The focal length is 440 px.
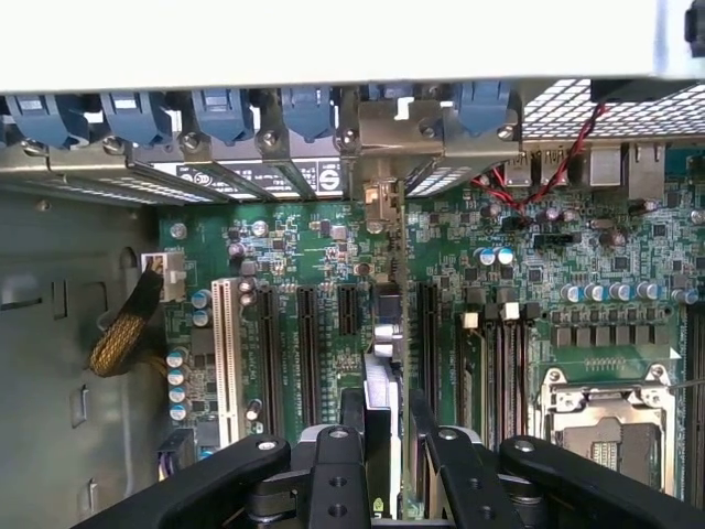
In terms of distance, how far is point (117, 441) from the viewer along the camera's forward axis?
0.622 ft

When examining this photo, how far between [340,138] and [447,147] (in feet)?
0.090

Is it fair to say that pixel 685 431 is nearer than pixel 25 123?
No

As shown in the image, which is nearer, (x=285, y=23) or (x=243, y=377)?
(x=285, y=23)

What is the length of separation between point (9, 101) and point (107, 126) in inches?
0.78

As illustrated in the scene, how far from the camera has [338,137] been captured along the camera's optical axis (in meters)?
0.111

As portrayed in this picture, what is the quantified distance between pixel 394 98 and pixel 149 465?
0.207 metres

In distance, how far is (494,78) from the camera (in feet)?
0.235

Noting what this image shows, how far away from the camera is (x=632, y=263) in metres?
0.225

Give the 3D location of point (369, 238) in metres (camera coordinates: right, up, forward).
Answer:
(0.008, 0.015, 0.222)

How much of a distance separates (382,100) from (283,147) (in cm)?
2.8

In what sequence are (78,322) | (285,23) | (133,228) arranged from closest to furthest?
(285,23), (78,322), (133,228)

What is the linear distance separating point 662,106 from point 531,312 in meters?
0.100

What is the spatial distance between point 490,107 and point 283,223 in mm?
139

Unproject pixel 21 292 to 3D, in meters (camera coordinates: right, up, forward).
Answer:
(-0.106, -0.008, 0.138)

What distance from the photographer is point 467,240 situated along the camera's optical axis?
22.2 cm

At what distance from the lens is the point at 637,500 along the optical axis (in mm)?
82

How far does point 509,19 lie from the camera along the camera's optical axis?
0.229 feet

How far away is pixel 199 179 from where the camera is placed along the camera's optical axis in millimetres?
142

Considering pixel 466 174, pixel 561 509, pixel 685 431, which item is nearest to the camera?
pixel 561 509

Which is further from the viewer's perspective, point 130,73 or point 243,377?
point 243,377

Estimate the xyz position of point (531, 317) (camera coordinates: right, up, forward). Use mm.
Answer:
(85, -23, 207)

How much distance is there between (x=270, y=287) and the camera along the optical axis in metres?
0.217
